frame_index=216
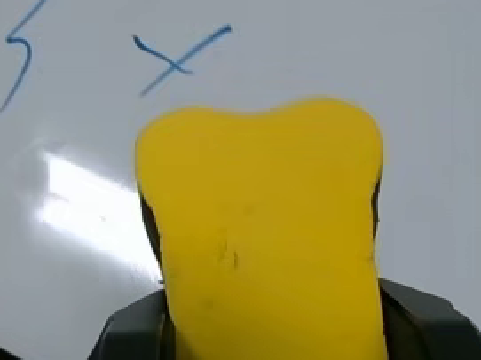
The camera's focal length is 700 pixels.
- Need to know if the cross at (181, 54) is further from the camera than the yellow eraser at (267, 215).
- Yes.
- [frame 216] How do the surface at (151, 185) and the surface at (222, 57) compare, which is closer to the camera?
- The surface at (151, 185).
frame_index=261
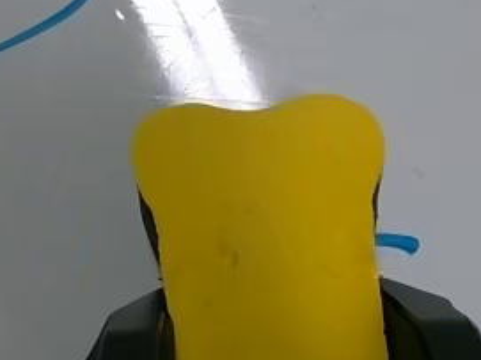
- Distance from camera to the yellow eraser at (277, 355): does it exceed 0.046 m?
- Yes.
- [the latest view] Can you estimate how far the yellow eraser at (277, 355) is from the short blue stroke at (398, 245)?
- 0.054 m.
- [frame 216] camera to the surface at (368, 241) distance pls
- 0.092 m.
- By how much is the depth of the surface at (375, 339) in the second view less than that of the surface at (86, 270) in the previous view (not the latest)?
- 0.131 m.
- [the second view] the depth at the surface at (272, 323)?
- 0.081 m.
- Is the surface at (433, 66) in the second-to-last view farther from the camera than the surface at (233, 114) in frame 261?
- Yes.
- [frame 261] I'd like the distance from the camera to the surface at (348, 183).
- 0.091 m.
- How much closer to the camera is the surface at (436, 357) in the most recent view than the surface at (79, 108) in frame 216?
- 0.160 m.
